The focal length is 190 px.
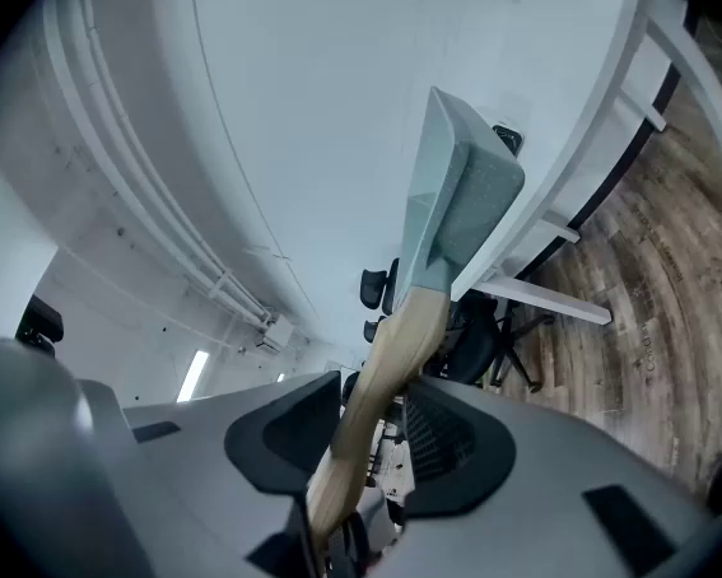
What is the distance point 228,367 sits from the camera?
3.181 metres

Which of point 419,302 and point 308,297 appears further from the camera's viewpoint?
point 308,297

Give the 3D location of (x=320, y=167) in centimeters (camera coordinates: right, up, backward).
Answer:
(-24.5, 70.5, -99.0)

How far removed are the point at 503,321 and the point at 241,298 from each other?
3.114 m

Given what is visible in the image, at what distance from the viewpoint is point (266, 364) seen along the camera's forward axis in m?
4.319

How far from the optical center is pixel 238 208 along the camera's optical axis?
4.855ft

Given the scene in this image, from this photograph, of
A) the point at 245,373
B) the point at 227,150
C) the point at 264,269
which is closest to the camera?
the point at 227,150

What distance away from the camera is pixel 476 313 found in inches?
38.95

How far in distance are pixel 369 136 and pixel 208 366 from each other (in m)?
3.885

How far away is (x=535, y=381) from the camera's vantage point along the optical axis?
83.8cm

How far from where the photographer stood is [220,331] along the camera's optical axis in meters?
2.934

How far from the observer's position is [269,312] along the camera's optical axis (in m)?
3.392

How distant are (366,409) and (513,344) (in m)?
1.438

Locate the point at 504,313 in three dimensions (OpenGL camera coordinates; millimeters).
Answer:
(1023, -189, -1163)

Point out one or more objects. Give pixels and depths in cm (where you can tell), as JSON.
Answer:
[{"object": "pan", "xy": [462, 197]}, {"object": "handle", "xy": [382, 369], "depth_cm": 9.5}]

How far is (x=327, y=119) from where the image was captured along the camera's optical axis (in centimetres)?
73.0

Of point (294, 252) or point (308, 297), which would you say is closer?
point (294, 252)

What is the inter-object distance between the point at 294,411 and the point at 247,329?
13.558 feet
